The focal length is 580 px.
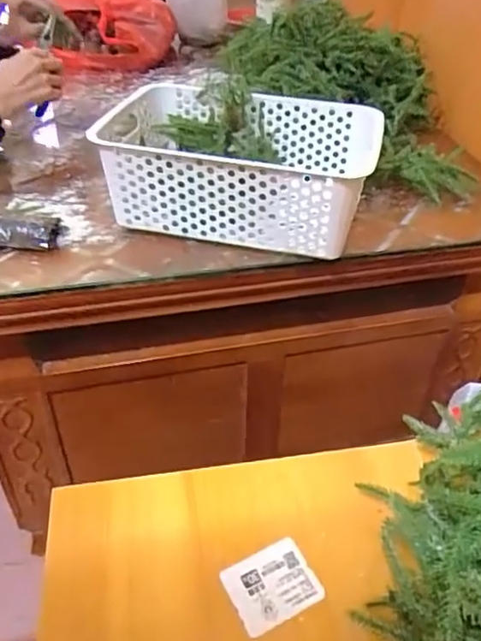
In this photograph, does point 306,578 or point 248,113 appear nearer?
point 306,578

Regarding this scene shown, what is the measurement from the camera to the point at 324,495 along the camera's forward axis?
45.4 cm

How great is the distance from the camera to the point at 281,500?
452 millimetres

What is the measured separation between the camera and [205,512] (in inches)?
17.59

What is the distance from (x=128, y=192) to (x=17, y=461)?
0.409 metres

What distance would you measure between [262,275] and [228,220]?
2.89 inches

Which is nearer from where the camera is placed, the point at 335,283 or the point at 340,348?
the point at 335,283

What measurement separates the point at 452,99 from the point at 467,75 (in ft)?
0.187

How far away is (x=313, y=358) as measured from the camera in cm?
81.3

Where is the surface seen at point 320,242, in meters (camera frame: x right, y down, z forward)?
(0.089, -0.087, 0.637)

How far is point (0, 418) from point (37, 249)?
23.1 centimetres

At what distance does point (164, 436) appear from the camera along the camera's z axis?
0.857 metres

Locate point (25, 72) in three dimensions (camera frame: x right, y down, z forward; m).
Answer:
(-0.314, -0.363, 0.843)

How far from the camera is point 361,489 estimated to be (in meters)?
0.439

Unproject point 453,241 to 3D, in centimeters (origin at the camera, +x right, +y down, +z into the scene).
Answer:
(26.3, -9.7, 69.9)

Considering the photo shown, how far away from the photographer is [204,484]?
18.36 inches

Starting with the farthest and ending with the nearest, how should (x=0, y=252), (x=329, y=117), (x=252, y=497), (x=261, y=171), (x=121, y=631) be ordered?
(x=329, y=117) → (x=0, y=252) → (x=261, y=171) → (x=252, y=497) → (x=121, y=631)

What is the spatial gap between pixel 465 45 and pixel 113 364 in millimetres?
1010

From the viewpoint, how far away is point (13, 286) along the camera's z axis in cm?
60.8

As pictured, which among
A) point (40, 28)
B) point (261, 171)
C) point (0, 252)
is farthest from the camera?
point (40, 28)

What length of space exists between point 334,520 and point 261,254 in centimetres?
32.3

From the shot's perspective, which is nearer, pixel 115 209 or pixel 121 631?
pixel 121 631

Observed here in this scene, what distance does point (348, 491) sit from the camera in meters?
0.454
